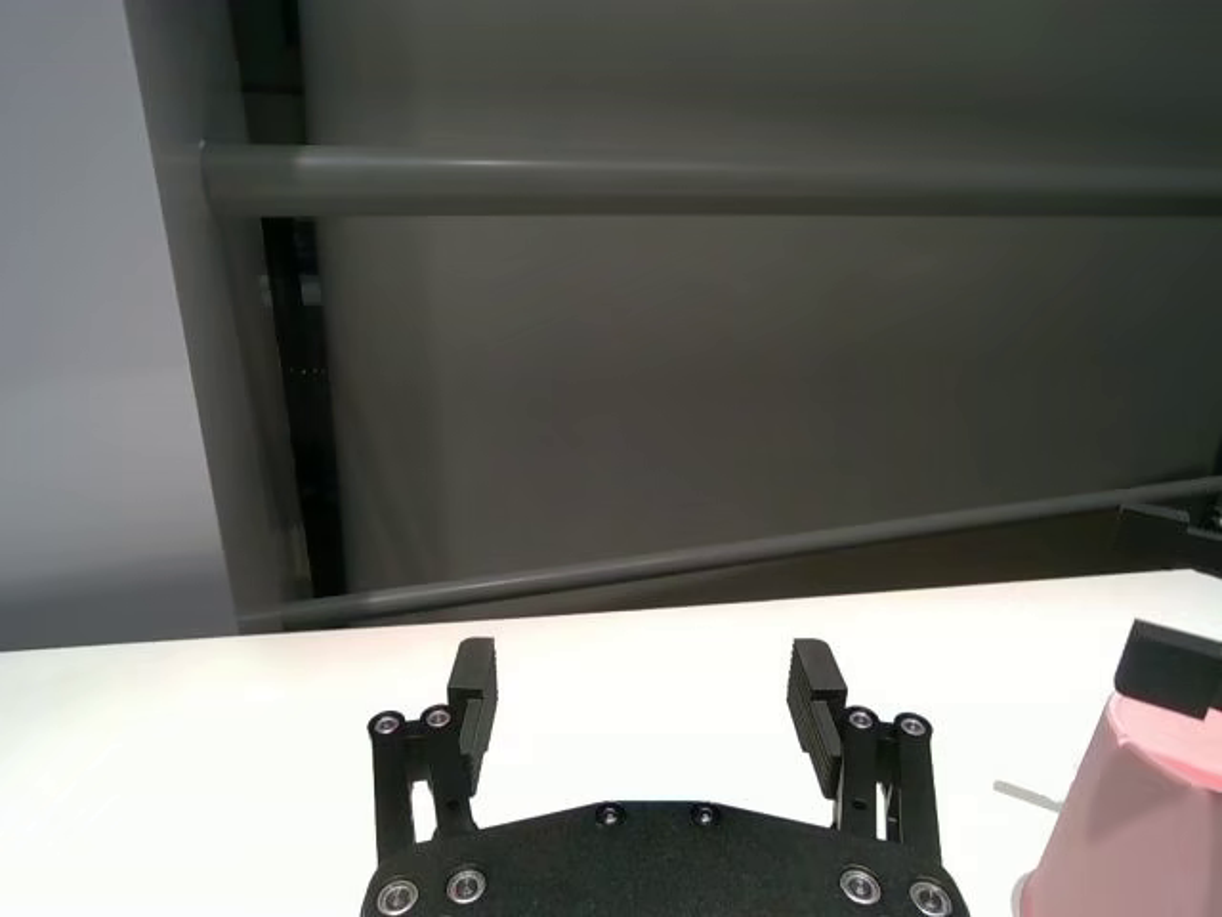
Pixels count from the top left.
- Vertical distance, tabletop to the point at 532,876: 13.3 cm.
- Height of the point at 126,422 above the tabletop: 10.7 cm.
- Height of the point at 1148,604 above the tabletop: 0.0 cm.
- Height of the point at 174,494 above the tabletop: 6.4 cm.
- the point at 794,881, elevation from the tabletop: 13.2 cm.
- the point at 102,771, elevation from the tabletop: 0.0 cm.
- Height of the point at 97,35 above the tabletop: 28.9 cm.
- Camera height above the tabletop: 22.2 cm.
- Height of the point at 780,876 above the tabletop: 13.2 cm.
